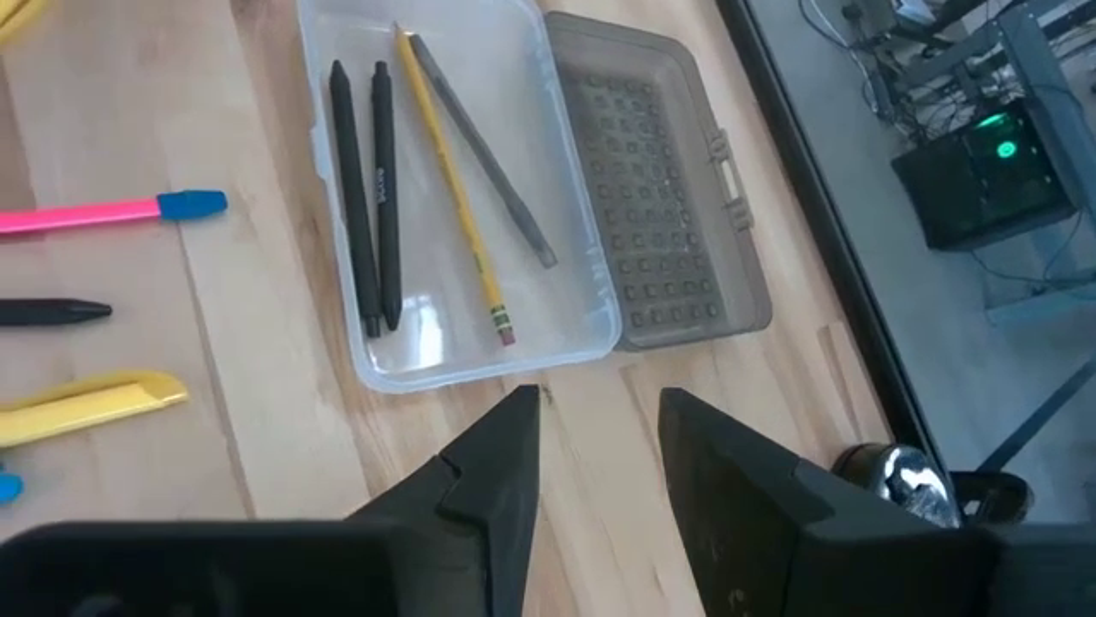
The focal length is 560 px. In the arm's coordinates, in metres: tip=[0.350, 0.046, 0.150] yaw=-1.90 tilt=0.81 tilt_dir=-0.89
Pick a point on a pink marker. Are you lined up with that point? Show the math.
Pink marker: pixel (192, 204)
Spot straight below the gripper: (389, 448)
Offset right in the image ≈ -0.092 m
Offset up in the image ≈ 0.095 m
Image right, in the arm's axes = (cos(yaw), sin(yaw)) = (cos(-1.90), sin(-1.90)) = (-0.323, -0.946)
Image up, in the arm's axes = (-sin(yaw), cos(yaw)) = (0.946, -0.323)
Move = offset right × image right + offset up × image up = -0.092 × (-0.323, -0.946) + 0.095 × (0.946, -0.323) = (0.120, 0.056) m
New position = tip + move = (0.350, 0.046) + (0.120, 0.056) = (0.470, 0.102) m
Distance to move = √(0.120² + 0.056²) = 0.132 m
Lined up (within 0.02 m)? 0.132 ≥ 0.02, so no
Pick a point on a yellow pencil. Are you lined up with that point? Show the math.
Yellow pencil: pixel (413, 69)
Spot straight below the gripper: (389, 448)
Offset right in the image ≈ -0.007 m (measured parallel to the ground, though from here the point appears right of the landing spot)
Offset up in the image ≈ 0.199 m
Image right, in the arm's axes = (cos(yaw), sin(yaw)) = (cos(-1.90), sin(-1.90)) = (-0.323, -0.946)
Image up, in the arm's axes = (-sin(yaw), cos(yaw)) = (0.946, -0.323)
Move = offset right × image right + offset up × image up = -0.007 × (-0.323, -0.946) + 0.199 × (0.946, -0.323) = (0.191, -0.058) m
New position = tip + move = (0.350, 0.046) + (0.191, -0.058) = (0.541, -0.012) m
Distance to move = √(0.191² + (-0.058)²) = 0.200 m
Lined up (within 0.02 m)? 0.200 ≥ 0.02, so no
